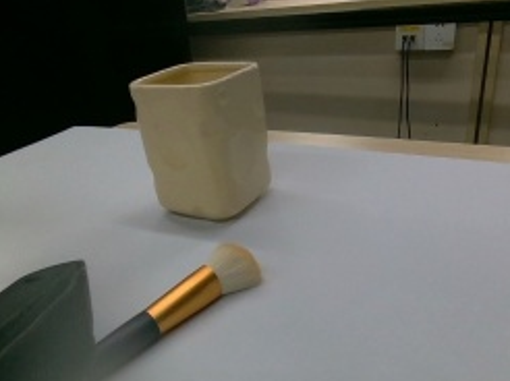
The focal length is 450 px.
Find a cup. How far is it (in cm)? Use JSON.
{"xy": [200, 116], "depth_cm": 31.2}
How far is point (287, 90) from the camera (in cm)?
163.9
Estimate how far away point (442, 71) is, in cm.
138.0
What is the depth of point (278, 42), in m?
1.563
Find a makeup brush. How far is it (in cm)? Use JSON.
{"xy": [229, 274], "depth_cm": 27.4}
